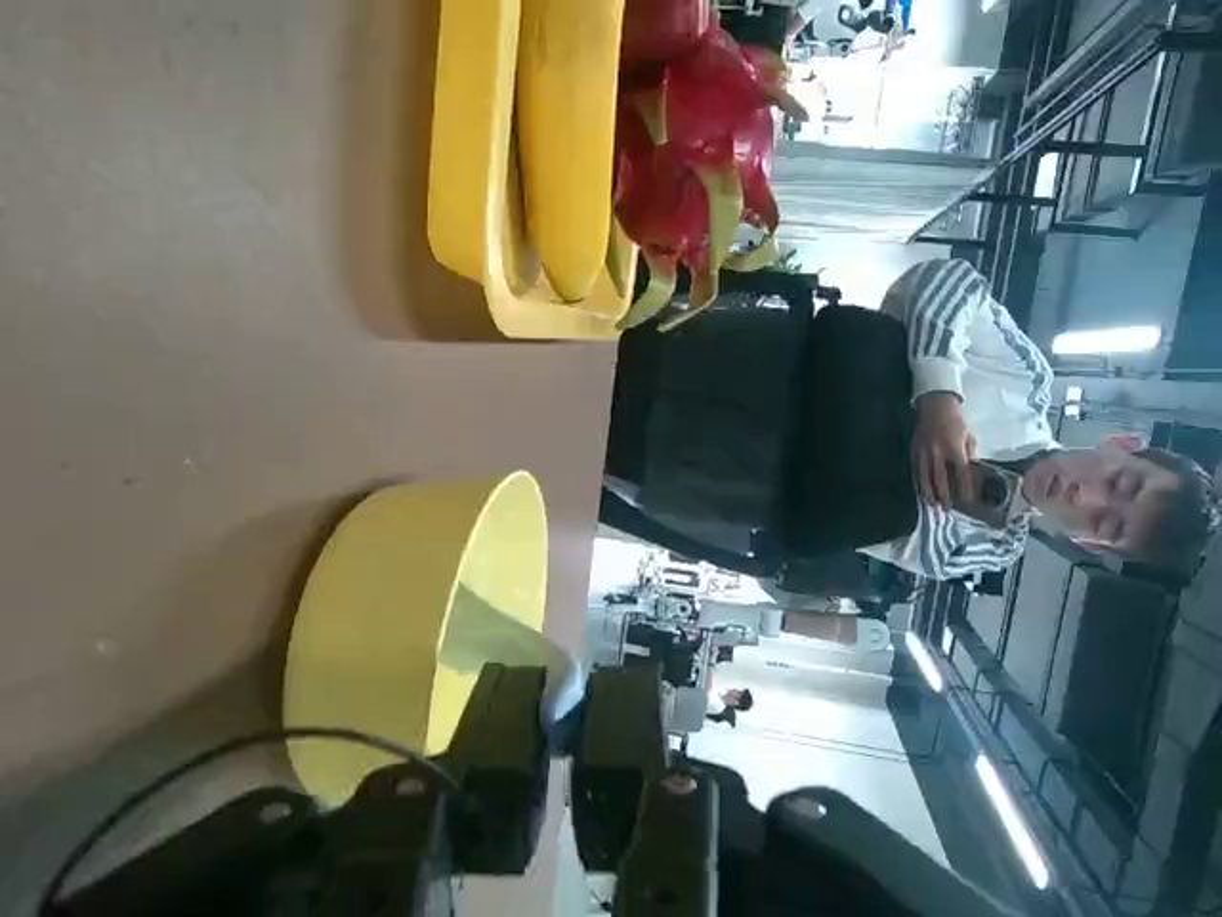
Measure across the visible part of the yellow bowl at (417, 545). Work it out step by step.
Actual size ≈ 7.3 cm
Edge pixels: (395, 741), (445, 482)
Apparent size = √((445 − 395)² + (741 − 482)²) = 264 px
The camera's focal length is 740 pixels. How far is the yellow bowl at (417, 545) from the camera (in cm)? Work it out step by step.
Depth = focal length × actual size ÷ apparent size = 740 × 7.3 ÷ 264 = 20.5 cm
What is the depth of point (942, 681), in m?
6.31
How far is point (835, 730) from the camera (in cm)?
638.5
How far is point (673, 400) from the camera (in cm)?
116.5
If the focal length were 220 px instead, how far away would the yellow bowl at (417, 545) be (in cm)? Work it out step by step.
Depth = focal length × actual size ÷ apparent size = 220 × 7.3 ÷ 264 = 6.1 cm
